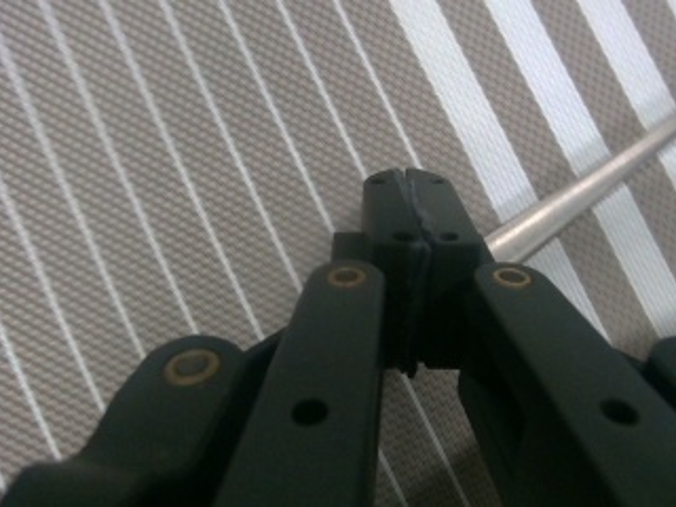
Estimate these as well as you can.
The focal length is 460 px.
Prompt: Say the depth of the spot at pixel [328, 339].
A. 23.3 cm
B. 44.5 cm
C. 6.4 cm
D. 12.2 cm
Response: C

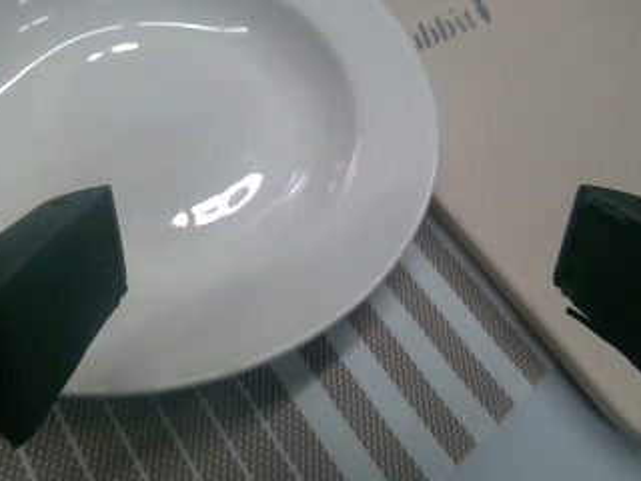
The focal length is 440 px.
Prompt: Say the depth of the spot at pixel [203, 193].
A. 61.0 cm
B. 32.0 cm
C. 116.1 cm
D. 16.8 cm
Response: D

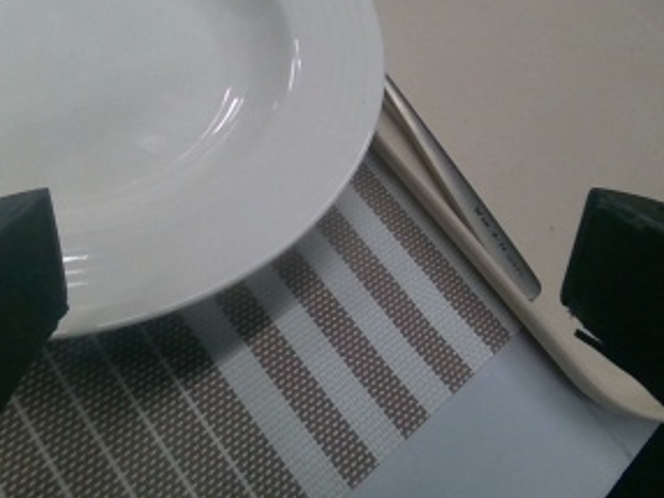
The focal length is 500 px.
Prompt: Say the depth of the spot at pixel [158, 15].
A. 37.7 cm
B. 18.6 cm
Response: B

